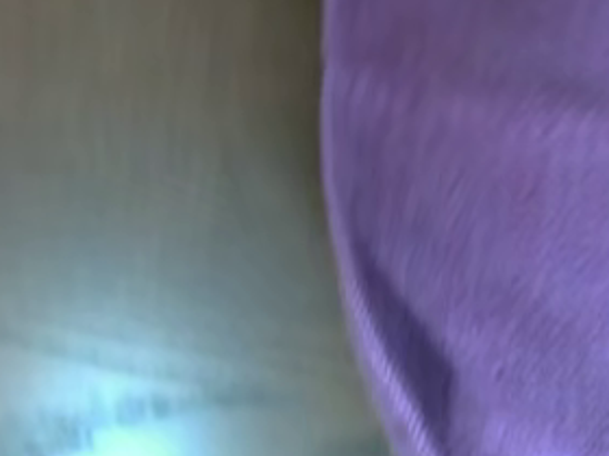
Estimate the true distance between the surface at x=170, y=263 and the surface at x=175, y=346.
Approximately 0.026 meters.
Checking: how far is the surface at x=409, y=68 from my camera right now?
Depth: 0.218 meters.
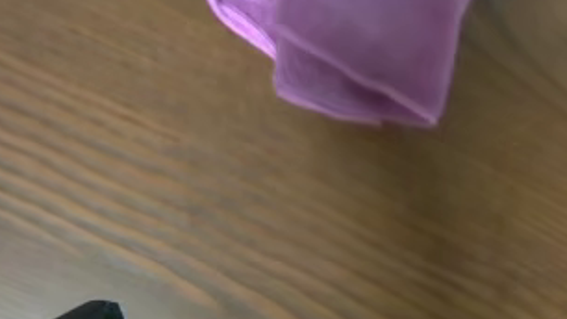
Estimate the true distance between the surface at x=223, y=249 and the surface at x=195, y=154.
Approximately 0.055 meters.
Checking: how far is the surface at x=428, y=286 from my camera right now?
Depth: 0.363 meters.
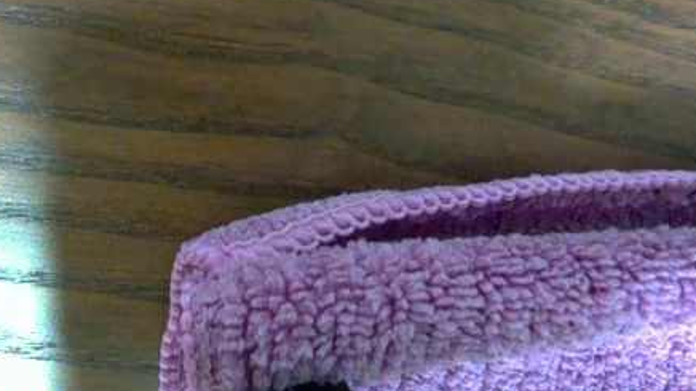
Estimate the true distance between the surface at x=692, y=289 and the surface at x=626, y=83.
Approximately 0.038 meters.
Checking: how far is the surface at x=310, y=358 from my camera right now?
Depth: 0.072 meters.
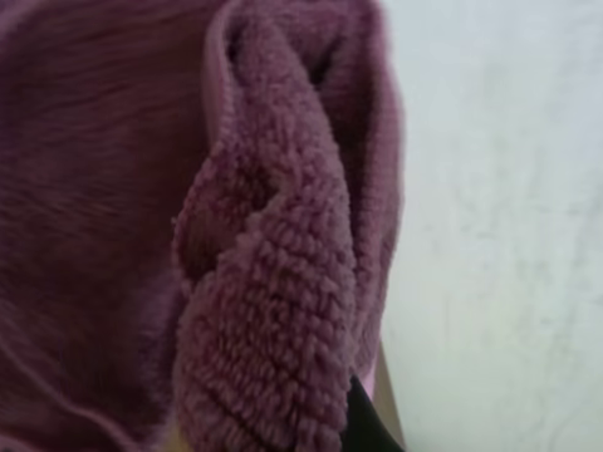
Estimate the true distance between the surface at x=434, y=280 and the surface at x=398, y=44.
Approximately 0.192 meters.
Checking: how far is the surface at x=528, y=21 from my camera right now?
Depth: 0.195 meters.
